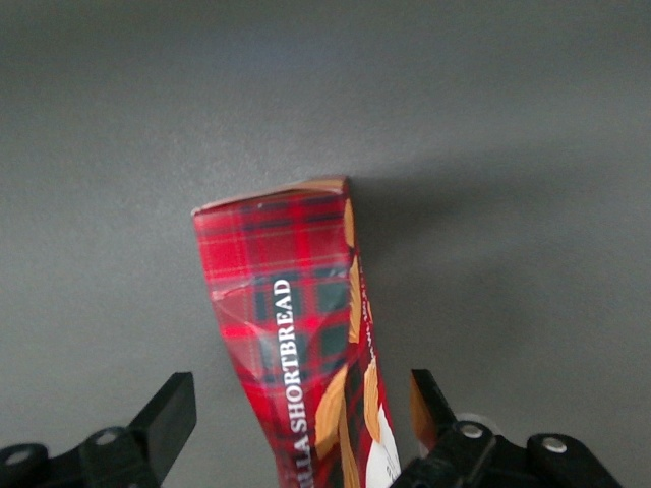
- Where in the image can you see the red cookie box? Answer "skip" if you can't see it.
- x=306, y=357
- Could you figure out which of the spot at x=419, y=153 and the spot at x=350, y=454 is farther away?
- The spot at x=419, y=153.
